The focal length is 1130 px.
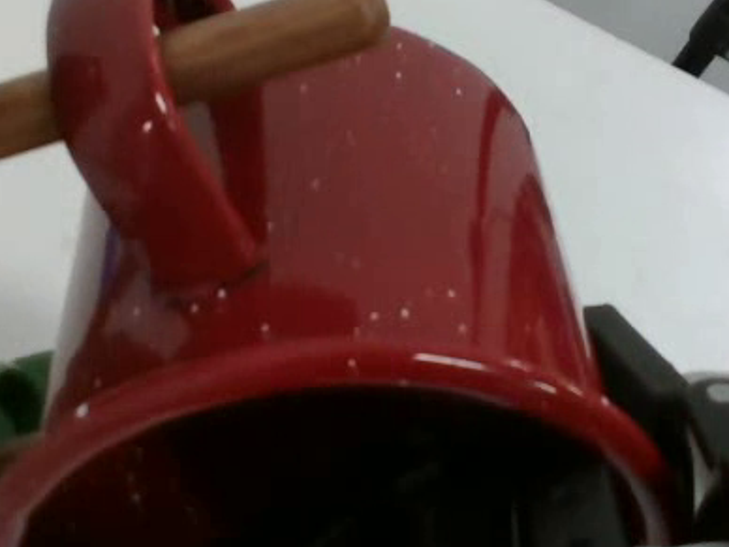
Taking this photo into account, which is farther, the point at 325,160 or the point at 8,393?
the point at 8,393

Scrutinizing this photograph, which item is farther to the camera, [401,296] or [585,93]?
[585,93]

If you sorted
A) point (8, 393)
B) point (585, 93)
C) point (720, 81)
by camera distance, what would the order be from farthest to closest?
point (720, 81) → point (585, 93) → point (8, 393)

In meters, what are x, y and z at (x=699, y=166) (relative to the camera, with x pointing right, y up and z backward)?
(0.163, 0.052, -0.550)

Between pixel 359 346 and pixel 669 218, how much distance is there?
426 millimetres

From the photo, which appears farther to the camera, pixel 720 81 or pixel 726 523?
pixel 720 81

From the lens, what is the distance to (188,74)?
0.139m

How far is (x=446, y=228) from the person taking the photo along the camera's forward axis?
0.488 feet

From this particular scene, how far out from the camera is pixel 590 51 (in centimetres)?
57.0

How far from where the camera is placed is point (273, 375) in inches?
4.94

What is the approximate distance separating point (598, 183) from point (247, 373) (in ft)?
1.386

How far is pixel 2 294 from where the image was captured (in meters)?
0.421

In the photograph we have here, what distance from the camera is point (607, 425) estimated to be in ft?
0.448

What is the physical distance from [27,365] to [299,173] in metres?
0.128

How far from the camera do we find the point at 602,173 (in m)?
0.530

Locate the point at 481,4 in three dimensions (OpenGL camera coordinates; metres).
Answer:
(0.059, 0.136, -0.567)

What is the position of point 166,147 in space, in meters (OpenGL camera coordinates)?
(-0.023, 0.014, -0.130)

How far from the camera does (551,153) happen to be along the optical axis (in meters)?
0.528

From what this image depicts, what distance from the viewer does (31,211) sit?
43.9 cm

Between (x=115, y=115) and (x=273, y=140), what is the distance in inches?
1.39

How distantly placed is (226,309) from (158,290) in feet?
0.033

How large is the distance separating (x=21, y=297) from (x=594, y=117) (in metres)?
0.282

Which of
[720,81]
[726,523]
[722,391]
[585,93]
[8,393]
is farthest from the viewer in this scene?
[720,81]
